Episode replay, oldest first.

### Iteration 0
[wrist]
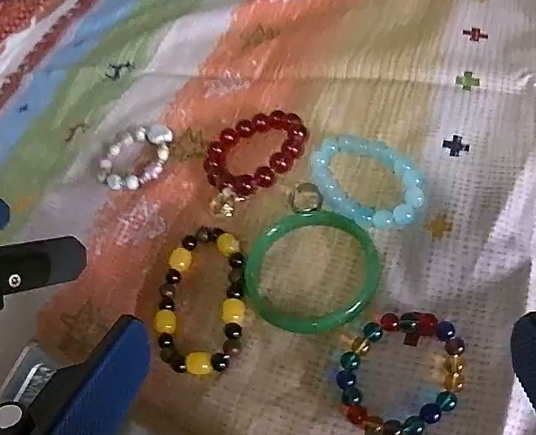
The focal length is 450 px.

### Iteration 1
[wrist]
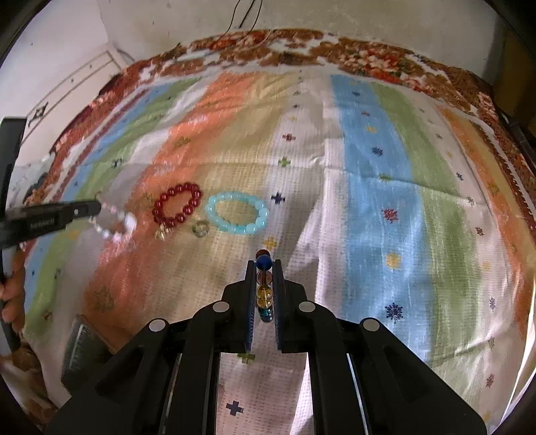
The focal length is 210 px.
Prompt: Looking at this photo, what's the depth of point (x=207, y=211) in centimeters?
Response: Around 24.2cm.

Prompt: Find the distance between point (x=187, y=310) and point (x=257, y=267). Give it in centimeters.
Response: Around 11.6cm.

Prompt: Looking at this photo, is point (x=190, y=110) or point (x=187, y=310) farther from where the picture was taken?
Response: Point (x=190, y=110).

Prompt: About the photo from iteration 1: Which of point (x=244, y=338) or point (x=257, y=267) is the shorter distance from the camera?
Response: Point (x=244, y=338).

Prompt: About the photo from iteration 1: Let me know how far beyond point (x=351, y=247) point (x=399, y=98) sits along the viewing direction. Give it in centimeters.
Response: Around 18.1cm.

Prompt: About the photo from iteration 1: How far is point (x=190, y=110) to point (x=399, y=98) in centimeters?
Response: Around 52.3cm.

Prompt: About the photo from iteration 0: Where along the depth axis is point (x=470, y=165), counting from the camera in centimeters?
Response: Around 24.6cm.

